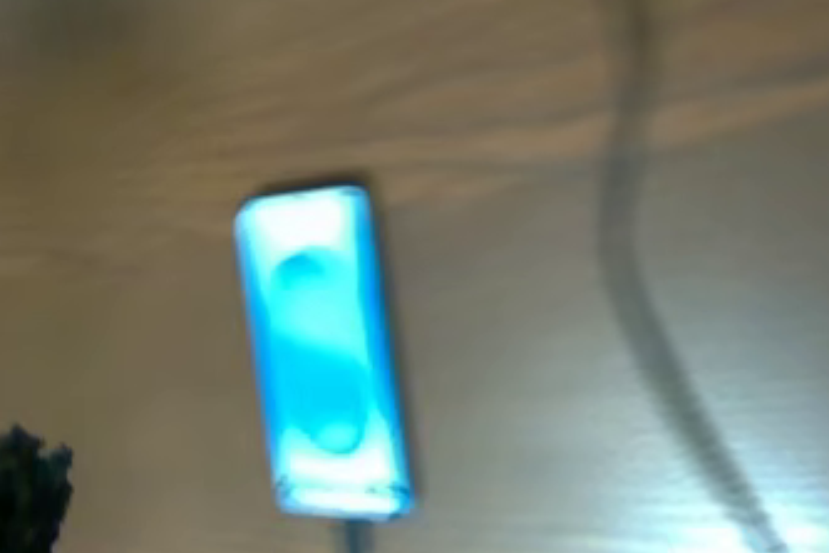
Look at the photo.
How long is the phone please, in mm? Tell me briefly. Around 161 millimeters, longest side.
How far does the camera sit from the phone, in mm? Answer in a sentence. It's 391 millimeters away.
